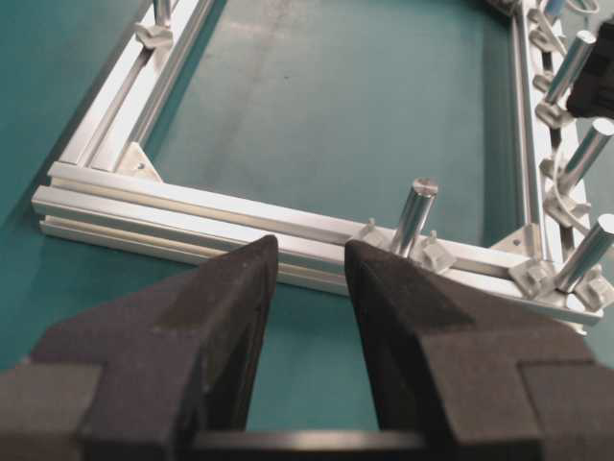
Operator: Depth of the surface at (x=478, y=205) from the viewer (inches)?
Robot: 15.3
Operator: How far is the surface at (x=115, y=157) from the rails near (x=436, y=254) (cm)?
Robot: 19.0
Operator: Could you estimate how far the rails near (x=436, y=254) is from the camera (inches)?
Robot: 12.9
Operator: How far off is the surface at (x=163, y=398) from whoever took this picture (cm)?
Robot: 6.8
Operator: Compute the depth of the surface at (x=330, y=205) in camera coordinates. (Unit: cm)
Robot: 37.7
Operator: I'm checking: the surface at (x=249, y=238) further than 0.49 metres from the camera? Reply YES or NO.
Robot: NO.
